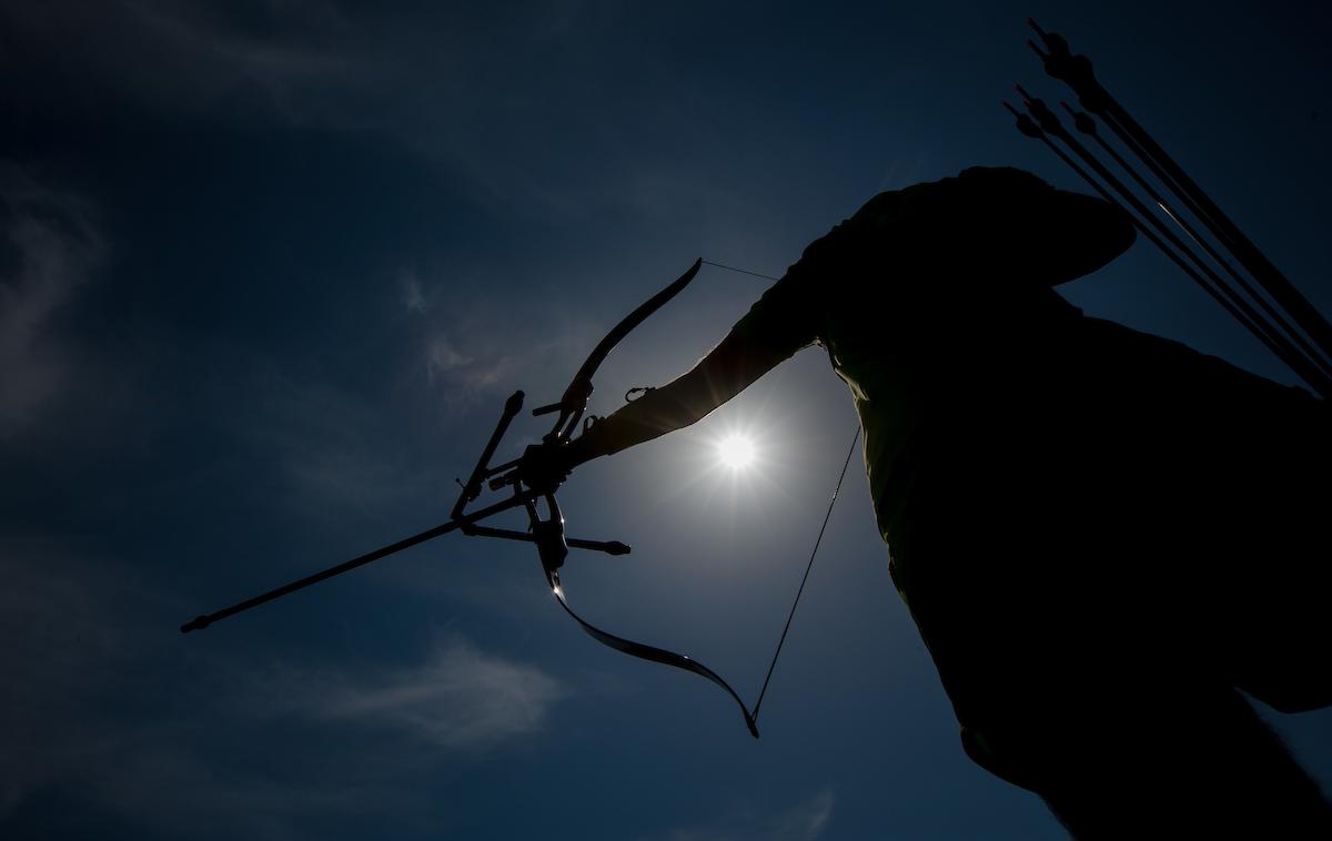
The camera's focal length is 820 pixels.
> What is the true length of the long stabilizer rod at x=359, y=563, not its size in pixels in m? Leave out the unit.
0.76
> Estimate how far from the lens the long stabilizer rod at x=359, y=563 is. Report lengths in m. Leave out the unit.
1.65
